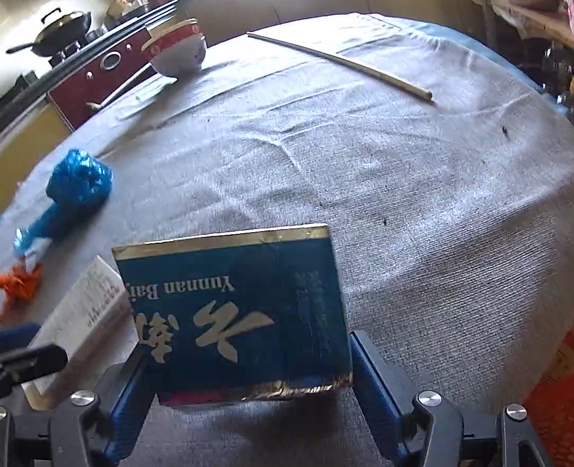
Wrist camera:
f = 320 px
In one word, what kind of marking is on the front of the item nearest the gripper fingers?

Writing

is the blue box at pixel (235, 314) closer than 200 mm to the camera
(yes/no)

Yes.

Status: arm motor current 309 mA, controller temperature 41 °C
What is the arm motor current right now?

The arm motor current is 309 mA.

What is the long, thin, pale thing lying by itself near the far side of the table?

A thin stick

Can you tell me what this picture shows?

A gripper's dark fingers reach toward a box on a table covered with a grey cloth, with a bowl, a thin stick and other items further back.

